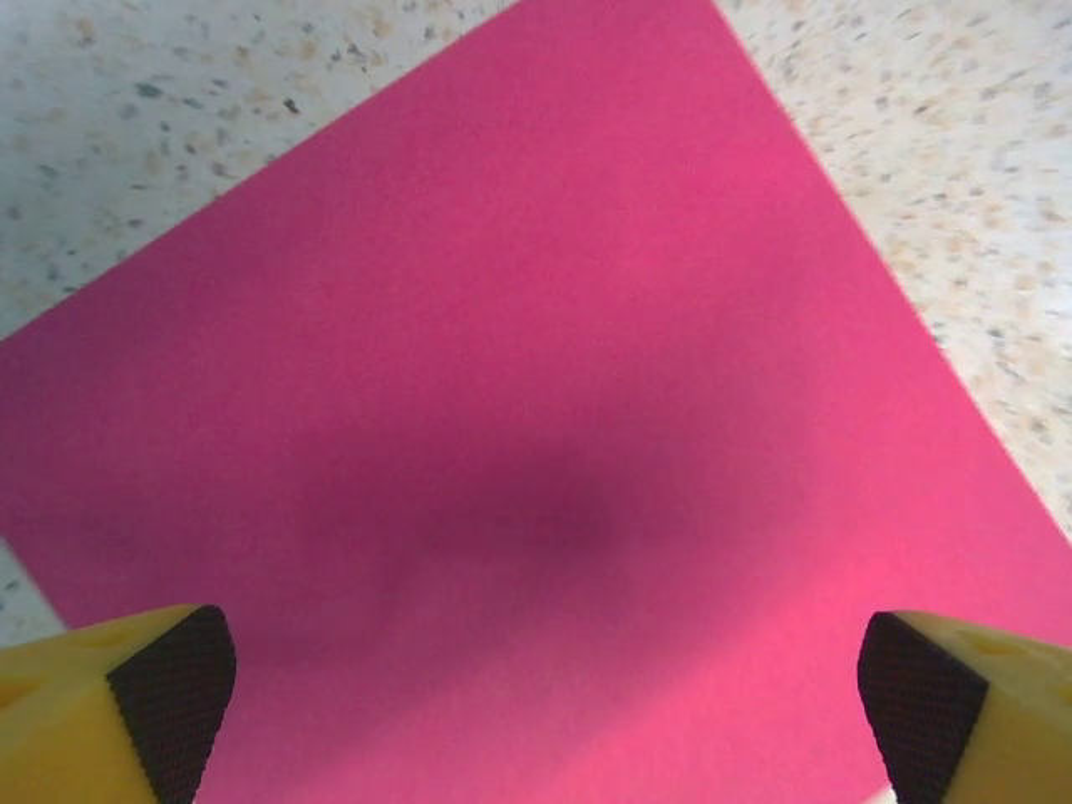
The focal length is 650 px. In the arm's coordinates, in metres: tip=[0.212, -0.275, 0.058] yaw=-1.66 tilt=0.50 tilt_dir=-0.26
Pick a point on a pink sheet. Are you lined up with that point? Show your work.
Pink sheet: at (541, 419)
Going straight down, the gripper lands at: (525, 566)
Offset right in the picture ≈ 0.004 m
Offset up in the picture ≈ 0.032 m
Picture right, in the arm's axes = (cos(yaw), sin(yaw)) = (cos(-1.66), sin(-1.66)) = (-0.089, -0.996)
Picture up, in the arm's axes = (-sin(yaw), cos(yaw)) = (0.996, -0.089)
Move = offset right × picture right + offset up × picture up = 0.004 × (-0.089, -0.996) + 0.032 × (0.996, -0.089) = (0.032, -0.007) m
New position = tip + move = (0.212, -0.275) + (0.032, -0.007) = (0.244, -0.282) m
Distance to move = √(0.032² + (-0.007)²) = 0.033 m
Lined up (within 0.02 m)? 0.033 ≥ 0.02, so no
